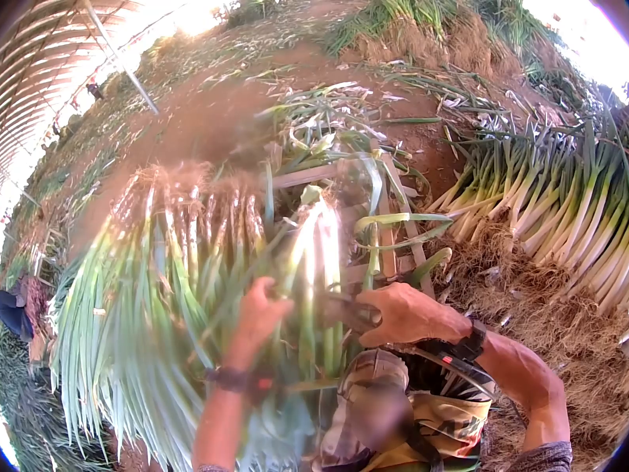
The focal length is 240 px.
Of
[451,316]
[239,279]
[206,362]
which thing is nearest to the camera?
[451,316]

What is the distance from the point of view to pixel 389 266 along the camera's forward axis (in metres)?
0.555

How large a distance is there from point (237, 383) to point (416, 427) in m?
0.346

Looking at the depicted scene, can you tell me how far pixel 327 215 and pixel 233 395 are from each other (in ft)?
1.507

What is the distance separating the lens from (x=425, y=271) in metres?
0.528

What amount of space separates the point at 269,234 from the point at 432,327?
1.583 ft

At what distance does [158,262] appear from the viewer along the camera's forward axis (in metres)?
0.485

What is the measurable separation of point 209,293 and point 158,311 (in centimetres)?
13.7

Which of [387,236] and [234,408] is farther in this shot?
[387,236]

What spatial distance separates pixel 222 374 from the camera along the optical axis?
29.6cm

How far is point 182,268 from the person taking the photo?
1.649ft

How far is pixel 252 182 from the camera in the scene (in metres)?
0.724

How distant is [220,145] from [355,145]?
763 millimetres

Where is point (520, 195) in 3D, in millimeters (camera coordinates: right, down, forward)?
(637, -133, 539)

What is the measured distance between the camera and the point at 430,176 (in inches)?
37.64

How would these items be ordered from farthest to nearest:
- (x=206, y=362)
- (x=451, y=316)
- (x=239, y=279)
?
(x=239, y=279) → (x=206, y=362) → (x=451, y=316)

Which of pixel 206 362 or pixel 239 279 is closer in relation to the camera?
pixel 206 362

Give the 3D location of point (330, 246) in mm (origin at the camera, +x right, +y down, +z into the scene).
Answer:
(39, 26, 579)

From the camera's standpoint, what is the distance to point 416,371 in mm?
462

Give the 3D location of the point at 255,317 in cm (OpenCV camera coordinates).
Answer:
(-9.1, 12.5, 35.4)

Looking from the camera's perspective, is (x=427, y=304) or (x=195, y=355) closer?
(x=427, y=304)

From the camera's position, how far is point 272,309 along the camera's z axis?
1.240ft

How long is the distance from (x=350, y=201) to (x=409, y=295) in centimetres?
60.8
